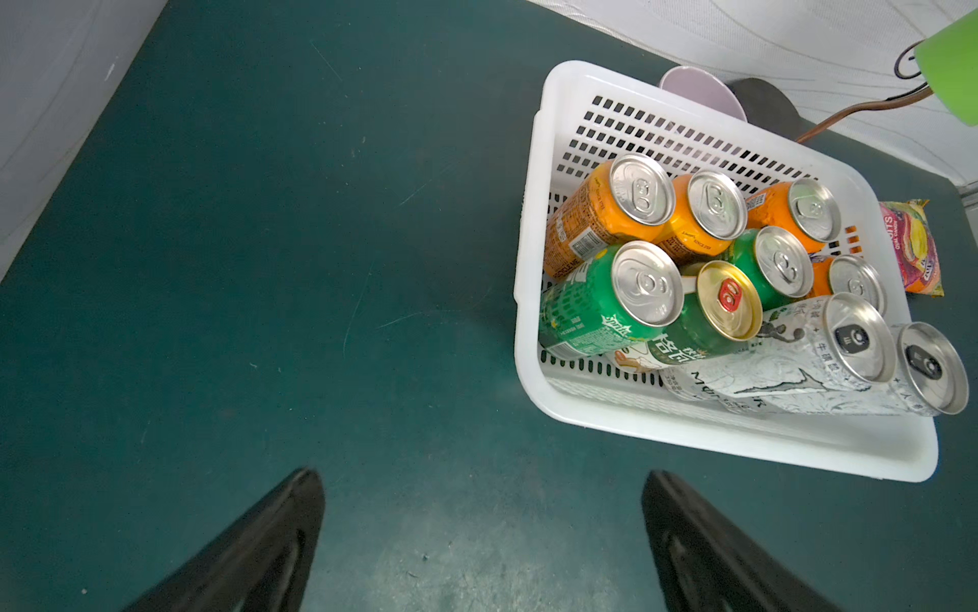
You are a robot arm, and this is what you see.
If the items were numbered upward starting from the bottom of the picture, which of the orange can at (799, 207) or the silver-white can at (823, 345) gets the larger number?
1: the orange can 2: the silver-white can
1

To push the orange can at (799, 207) out of the shot without it ever being centred, should the camera turn right or left?
1: right 2: left
2

Suppose you tipped the photo onto its side so its top edge faced right. Which of the orange can at (799, 207) or the silver-white can at (823, 345) would sit nearer the right edge?
1: the orange can 2: the silver-white can
1

